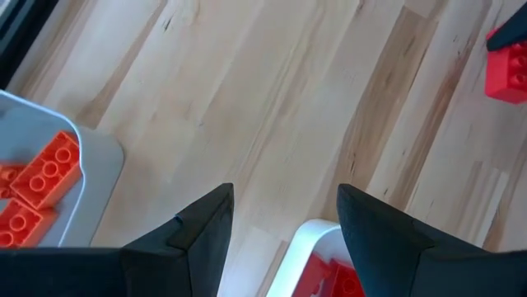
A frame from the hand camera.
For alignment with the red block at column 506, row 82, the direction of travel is right.
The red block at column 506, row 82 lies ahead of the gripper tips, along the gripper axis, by 130 millimeters.
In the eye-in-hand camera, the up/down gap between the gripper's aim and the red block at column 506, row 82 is 34 millimeters up.
